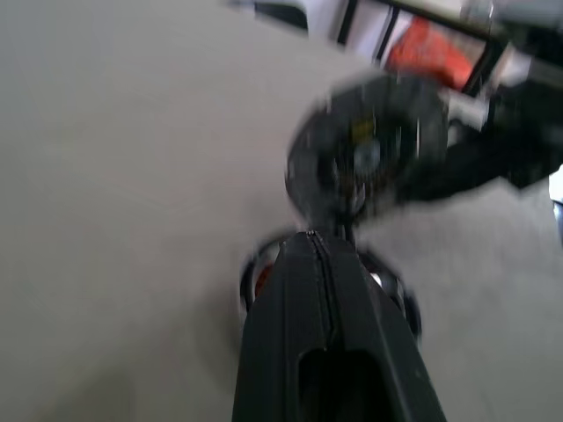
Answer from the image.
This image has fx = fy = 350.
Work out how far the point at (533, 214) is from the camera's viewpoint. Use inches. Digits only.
15.7
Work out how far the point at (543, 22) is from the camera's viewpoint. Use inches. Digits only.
7.0
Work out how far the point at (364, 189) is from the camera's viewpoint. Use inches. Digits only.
5.9
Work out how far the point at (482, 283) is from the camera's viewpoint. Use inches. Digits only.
11.0
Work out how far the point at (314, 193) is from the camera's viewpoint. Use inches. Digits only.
5.8
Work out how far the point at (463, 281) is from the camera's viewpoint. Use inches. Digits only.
10.8
